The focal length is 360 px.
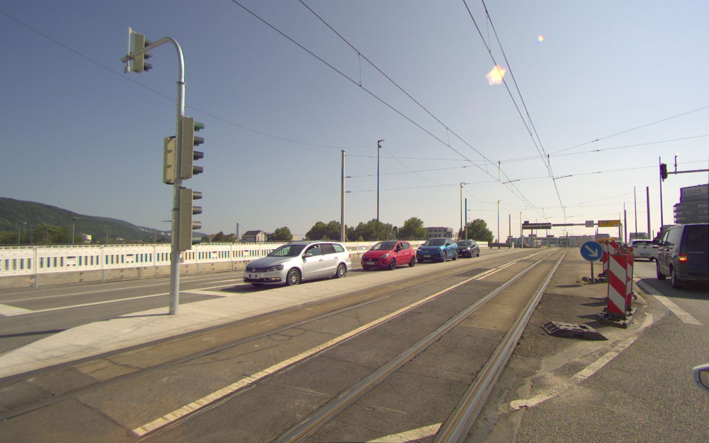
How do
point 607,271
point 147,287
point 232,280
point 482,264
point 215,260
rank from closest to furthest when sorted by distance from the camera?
point 607,271 → point 147,287 → point 232,280 → point 482,264 → point 215,260

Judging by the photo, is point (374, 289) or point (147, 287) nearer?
point (374, 289)

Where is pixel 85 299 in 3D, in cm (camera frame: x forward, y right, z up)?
(1010, -756, -200)

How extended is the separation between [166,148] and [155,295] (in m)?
5.24

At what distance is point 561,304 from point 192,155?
26.5 feet

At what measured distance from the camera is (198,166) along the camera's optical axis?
7.13 meters

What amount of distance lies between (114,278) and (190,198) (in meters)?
11.4

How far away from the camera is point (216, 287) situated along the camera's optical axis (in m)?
12.0

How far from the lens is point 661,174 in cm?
2159

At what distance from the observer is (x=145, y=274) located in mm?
16575

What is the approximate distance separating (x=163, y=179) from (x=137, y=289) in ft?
21.7

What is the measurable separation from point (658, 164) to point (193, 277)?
2645 cm

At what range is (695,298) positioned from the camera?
29.3 feet

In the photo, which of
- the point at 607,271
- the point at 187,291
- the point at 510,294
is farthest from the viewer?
the point at 187,291

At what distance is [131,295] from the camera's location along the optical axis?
10524mm

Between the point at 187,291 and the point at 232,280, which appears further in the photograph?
the point at 232,280

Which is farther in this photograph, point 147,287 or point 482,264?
point 482,264

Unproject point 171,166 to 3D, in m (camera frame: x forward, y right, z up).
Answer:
(6.99, -3.56, 1.06)

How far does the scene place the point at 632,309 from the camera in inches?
292

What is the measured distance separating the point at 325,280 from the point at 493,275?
19.5 ft

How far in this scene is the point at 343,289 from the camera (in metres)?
9.99

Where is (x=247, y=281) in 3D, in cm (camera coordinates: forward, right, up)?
(1141, -345, -172)

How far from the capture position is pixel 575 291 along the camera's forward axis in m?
9.38
